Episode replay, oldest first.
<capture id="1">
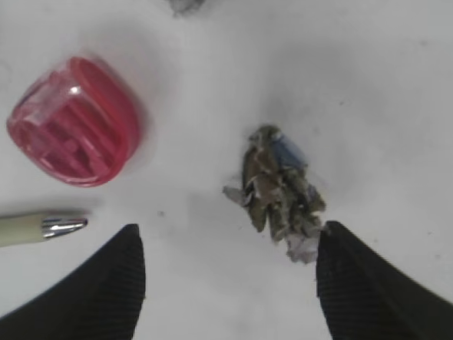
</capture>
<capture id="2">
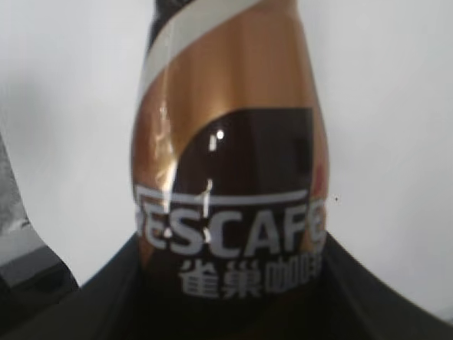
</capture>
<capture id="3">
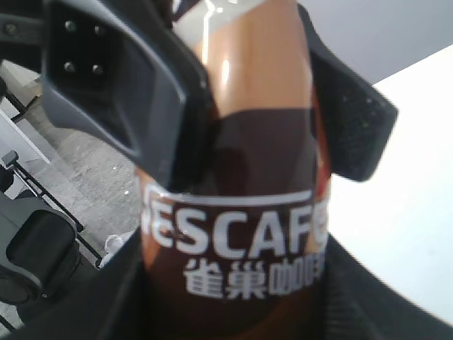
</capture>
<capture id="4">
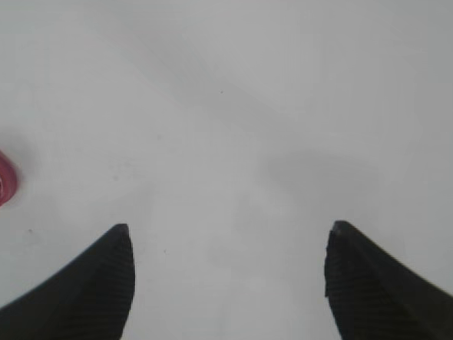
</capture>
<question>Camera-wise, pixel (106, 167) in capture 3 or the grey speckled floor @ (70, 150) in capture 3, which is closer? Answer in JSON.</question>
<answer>{"result": "pixel (106, 167) in capture 3"}</answer>
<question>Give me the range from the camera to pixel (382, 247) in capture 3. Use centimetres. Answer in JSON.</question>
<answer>{"result_cm": 41.0}</answer>
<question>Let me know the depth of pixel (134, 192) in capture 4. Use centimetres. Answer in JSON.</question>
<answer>{"result_cm": 29.0}</answer>
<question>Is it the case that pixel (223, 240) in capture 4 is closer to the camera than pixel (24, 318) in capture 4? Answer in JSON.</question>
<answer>{"result": false}</answer>
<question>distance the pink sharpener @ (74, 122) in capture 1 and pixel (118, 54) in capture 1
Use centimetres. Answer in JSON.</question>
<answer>{"result_cm": 2.9}</answer>
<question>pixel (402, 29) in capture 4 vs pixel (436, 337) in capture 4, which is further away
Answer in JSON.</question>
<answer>{"result": "pixel (402, 29) in capture 4"}</answer>
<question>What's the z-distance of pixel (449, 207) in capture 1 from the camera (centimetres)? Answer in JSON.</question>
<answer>{"result_cm": 14.9}</answer>
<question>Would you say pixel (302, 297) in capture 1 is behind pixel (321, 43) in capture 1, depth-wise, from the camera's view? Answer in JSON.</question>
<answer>{"result": true}</answer>
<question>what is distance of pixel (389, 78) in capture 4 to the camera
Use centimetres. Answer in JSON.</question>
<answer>{"result_cm": 30.2}</answer>
